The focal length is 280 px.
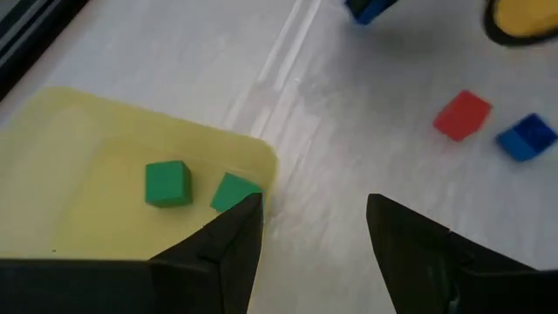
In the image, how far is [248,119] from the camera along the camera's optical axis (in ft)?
0.899

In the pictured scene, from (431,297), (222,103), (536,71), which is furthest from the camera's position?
(536,71)

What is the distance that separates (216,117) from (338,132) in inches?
4.68

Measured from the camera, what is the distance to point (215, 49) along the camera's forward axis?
0.984ft

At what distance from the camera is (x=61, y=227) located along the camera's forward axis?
9.26 inches

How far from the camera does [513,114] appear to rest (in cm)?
28.5

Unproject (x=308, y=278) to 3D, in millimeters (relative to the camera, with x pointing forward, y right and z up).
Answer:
(230, 22, -97)

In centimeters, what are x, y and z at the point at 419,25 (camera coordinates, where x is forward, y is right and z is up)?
(31.8, 15.7, 15.2)

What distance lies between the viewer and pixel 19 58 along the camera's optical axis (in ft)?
0.914

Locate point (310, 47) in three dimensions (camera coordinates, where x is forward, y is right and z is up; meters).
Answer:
(0.304, 0.032, 0.121)

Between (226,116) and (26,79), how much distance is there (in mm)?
207

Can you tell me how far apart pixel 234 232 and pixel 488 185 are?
10.91 inches

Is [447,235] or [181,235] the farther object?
[181,235]

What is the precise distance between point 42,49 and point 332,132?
311 millimetres

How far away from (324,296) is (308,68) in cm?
21.7

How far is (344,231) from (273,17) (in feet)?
0.797

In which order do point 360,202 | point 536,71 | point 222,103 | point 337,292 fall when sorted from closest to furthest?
point 337,292, point 360,202, point 222,103, point 536,71

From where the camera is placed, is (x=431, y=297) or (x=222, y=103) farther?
(x=222, y=103)

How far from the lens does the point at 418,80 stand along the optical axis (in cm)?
29.4

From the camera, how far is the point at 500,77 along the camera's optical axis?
29.9 centimetres

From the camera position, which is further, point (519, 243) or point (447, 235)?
point (519, 243)

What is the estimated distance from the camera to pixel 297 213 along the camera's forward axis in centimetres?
24.7

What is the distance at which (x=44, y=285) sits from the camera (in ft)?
0.117
